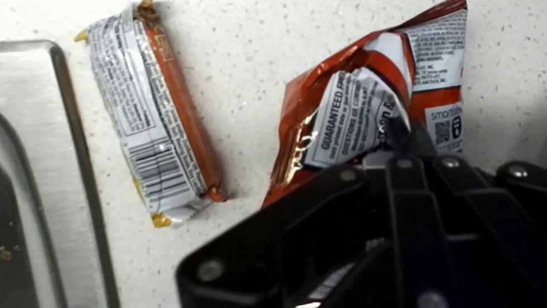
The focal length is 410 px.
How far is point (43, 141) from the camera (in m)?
0.234
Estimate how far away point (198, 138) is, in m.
0.222
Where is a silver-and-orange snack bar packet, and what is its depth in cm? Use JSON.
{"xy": [152, 116], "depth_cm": 21.0}
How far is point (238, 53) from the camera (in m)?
0.234
